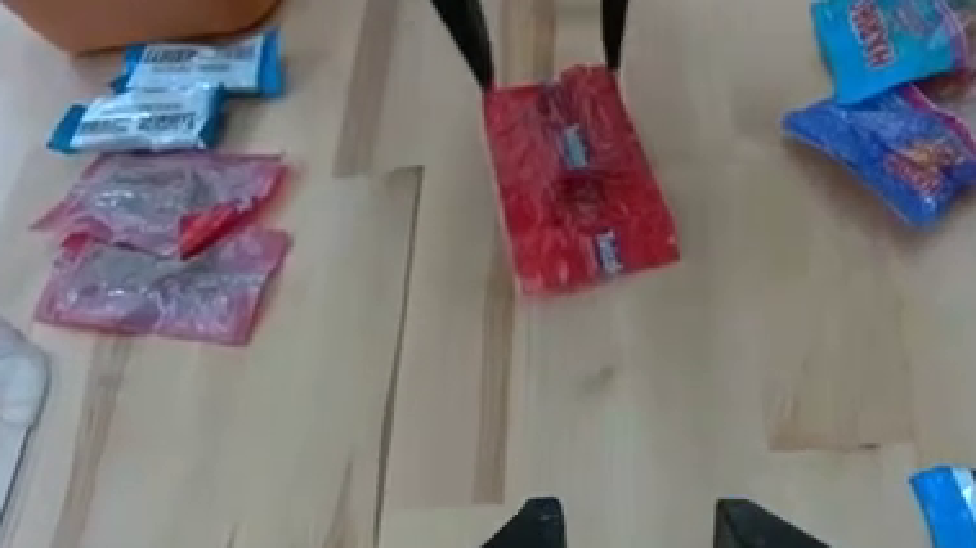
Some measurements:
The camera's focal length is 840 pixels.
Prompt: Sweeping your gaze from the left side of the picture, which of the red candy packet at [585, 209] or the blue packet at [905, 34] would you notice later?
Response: the blue packet

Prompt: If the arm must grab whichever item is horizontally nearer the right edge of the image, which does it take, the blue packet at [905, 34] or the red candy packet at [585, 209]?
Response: the blue packet

